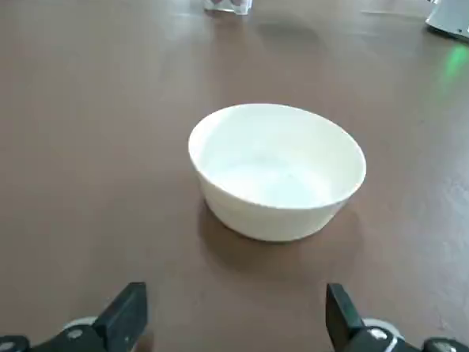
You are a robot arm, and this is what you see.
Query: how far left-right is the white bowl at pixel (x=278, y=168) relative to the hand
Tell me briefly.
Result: Close to 2.6 centimeters right.
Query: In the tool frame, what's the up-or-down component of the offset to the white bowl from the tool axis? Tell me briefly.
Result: Moving 5.4 centimeters up aligns it.
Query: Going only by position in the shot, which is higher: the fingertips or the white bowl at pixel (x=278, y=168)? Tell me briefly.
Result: In the shot, the white bowl at pixel (x=278, y=168) appears higher than the fingertips.
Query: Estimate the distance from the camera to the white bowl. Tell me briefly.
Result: 24.8 centimeters from the camera.
